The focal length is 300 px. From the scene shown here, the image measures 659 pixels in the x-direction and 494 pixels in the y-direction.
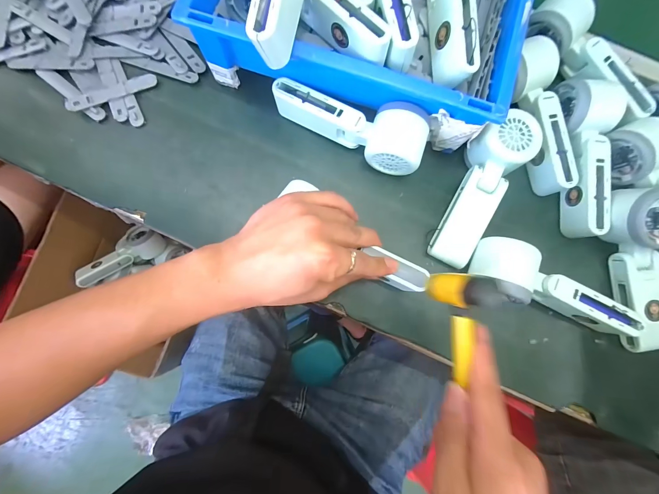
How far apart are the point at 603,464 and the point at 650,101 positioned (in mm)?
524

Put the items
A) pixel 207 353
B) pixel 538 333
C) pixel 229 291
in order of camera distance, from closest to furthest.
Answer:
pixel 229 291, pixel 538 333, pixel 207 353

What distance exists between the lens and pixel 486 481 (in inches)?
7.34

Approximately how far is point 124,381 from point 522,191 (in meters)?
1.17

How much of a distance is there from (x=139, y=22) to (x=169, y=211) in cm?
22.0

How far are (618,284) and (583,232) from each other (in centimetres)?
6.9

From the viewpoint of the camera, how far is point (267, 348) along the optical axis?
0.51m

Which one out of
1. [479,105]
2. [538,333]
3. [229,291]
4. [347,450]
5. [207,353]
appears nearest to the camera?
[229,291]

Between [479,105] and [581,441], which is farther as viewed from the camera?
[581,441]

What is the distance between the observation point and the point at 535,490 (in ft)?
0.62

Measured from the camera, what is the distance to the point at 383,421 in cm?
44.9

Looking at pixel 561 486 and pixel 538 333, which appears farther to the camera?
pixel 561 486

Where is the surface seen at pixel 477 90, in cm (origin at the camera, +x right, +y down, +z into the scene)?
(14.3, -15.1, 29.1)

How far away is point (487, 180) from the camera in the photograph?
0.31 m

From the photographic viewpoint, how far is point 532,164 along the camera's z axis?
0.34m

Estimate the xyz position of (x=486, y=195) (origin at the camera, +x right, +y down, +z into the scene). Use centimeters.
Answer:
(16.2, -5.3, 31.2)

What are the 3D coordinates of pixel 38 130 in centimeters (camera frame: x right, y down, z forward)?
(-31.8, -12.7, 33.0)

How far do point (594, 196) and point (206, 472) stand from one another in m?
0.49

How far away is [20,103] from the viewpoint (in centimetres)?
33.5

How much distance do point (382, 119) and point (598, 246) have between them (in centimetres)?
27.4

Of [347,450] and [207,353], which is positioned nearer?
[347,450]

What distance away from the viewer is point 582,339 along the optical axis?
32.6 centimetres

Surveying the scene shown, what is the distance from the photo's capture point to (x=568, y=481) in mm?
486
